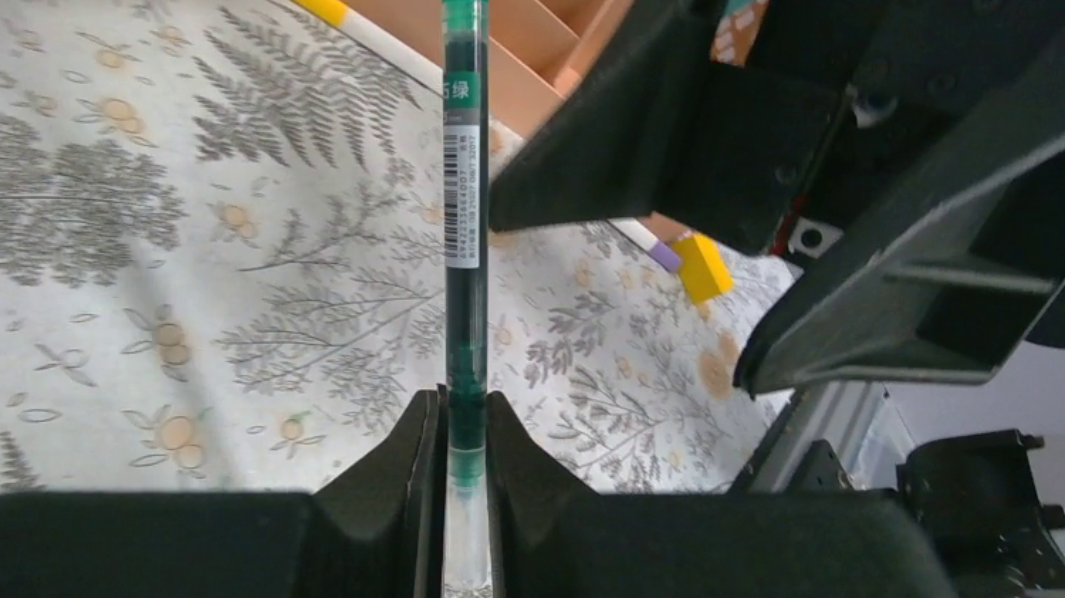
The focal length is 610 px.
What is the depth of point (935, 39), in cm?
14.1
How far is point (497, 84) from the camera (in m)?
0.37
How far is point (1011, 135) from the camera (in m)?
0.11
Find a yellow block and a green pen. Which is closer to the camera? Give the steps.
Yellow block: pixel (706, 277), depth ~ 46.2 cm
Green pen: pixel (459, 2), depth ~ 12.3 cm
Comparison: 12.3 < 46.2
Closer: green pen
